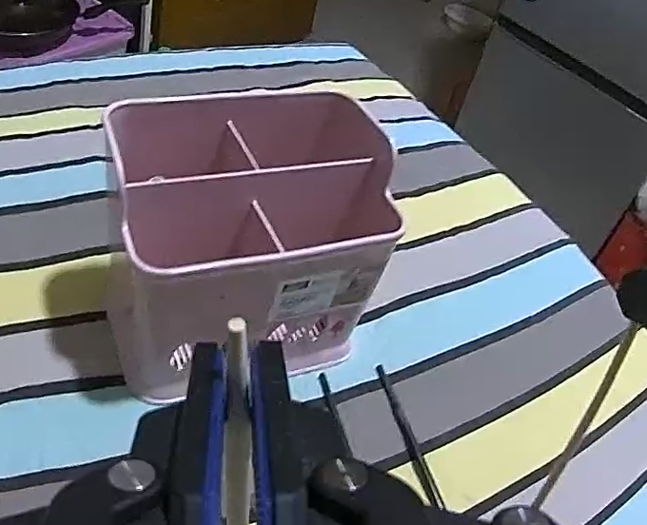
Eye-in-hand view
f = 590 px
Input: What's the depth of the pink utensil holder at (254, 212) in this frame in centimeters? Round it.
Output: Around 30 cm.
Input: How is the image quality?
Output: The image is a little soft and grainy, but the main objects are clear.
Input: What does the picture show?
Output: A gripper holds a light-coloured stick in front of a pink divided holder on a striped tablecloth.
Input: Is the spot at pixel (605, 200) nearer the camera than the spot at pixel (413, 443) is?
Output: No.
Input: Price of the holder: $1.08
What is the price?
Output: The price is $1.08.
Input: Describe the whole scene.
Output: A pink holder with four empty compartments stands on a table covered in a cloth with blue, grey, yellow and black stripes. In front of it, a black and blue gripper holds a pale stick upright, and two thin dark sticks are visible nearby. A purple surface with a dark pan-like object and a grey floor can be seen in the background.
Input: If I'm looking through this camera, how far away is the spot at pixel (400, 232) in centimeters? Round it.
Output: Around 31 cm.
